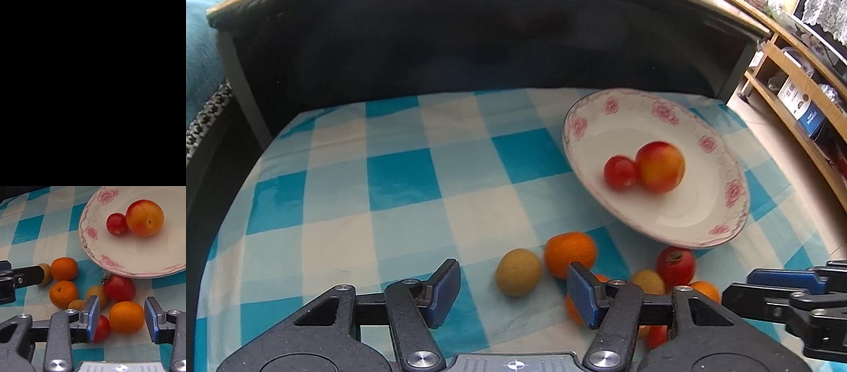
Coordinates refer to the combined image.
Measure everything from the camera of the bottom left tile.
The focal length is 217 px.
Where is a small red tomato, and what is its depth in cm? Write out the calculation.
Position in the image: (116, 223)
Edge pixels: (113, 213), (119, 236)
Size in pixels = √((119 − 113)² + (236 − 213)²) = 24 px
Actual size ≈ 2.9 cm
Distance from the camera = focal length × actual size / size in pixels = 217 × 2.9 / 24 = 26.2 cm
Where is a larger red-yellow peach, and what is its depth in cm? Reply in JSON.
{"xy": [145, 218], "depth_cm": 23.4}
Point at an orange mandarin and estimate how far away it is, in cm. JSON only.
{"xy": [127, 317], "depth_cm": 19.0}
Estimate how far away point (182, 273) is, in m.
0.224
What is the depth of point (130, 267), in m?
0.231
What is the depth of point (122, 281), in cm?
20.7
